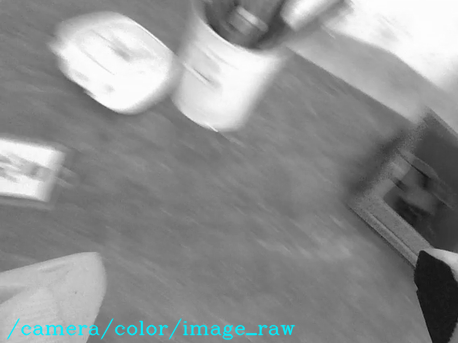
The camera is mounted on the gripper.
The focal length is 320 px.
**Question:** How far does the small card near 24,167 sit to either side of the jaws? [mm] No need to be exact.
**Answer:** Left by 185mm.

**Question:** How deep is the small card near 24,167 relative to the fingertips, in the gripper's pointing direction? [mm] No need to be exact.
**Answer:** 145mm.

